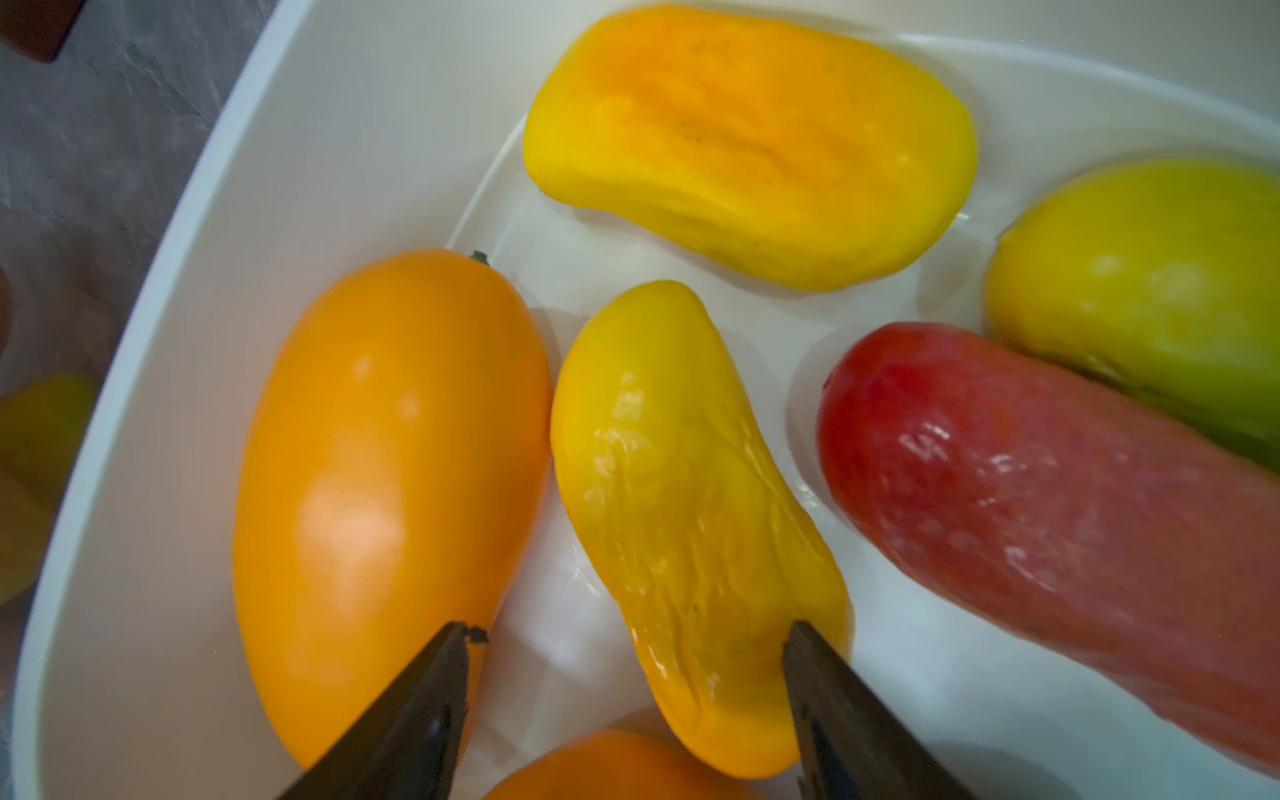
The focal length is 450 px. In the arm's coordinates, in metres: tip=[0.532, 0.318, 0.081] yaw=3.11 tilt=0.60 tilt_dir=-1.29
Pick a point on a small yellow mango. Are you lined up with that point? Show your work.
Small yellow mango: at (693, 525)
Spot straight below the gripper: (638, 625)
Error right in the picture: about 0.013 m
Error up in the picture: about 0.022 m
Picture right, in the arm's axes = (cos(yaw), sin(yaw)) = (cos(3.11), sin(3.11)) = (-1.000, 0.032)
Picture up, in the arm's axes = (-sin(yaw), cos(yaw)) = (-0.032, -1.000)
Move = error right * picture right + error up * picture up = 0.013 * (-1.000, 0.032) + 0.022 * (-0.032, -1.000) = (-0.014, -0.022) m
New position = tip + move = (0.532, 0.318) + (-0.014, -0.022) = (0.518, 0.296) m
Distance to move = sqrt((-0.014)^2 + (-0.022)^2) = 0.026 m
Lined up (within 0.02 m)? 0.026 >= 0.02, so no
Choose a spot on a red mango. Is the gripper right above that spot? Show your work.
Red mango: at (1039, 521)
Spot straight below the gripper: (638, 625)
Error right in the picture: about 0.084 m
Error up in the picture: about 0.027 m
Picture right, in the arm's axes = (cos(yaw), sin(yaw)) = (cos(3.11), sin(3.11)) = (-1.000, 0.032)
Picture up, in the arm's axes = (-sin(yaw), cos(yaw)) = (-0.032, -1.000)
Move = error right * picture right + error up * picture up = 0.084 * (-1.000, 0.032) + 0.027 * (-0.032, -1.000) = (-0.085, -0.024) m
New position = tip + move = (0.532, 0.318) + (-0.085, -0.024) = (0.447, 0.294) m
Distance to move = sqrt((-0.085)^2 + (-0.024)^2) = 0.088 m
Lined up (within 0.02 m)? 0.088 >= 0.02, so no
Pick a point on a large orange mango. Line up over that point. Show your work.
Large orange mango: at (387, 485)
Spot straight below the gripper: (638, 625)
Error right in the picture: about -0.061 m
Error up in the picture: about 0.030 m
Picture right, in the arm's axes = (cos(yaw), sin(yaw)) = (cos(3.11), sin(3.11)) = (-1.000, 0.032)
Picture up, in the arm's axes = (-sin(yaw), cos(yaw)) = (-0.032, -1.000)
Move = error right * picture right + error up * picture up = -0.061 * (-1.000, 0.032) + 0.030 * (-0.032, -1.000) = (0.060, -0.032) m
New position = tip + move = (0.532, 0.318) + (0.060, -0.032) = (0.592, 0.286) m
Distance to move = sqrt(0.060^2 + (-0.032)^2) = 0.068 m
Lined up to begin with (within 0.02 m)? 0.068 >= 0.02, so no
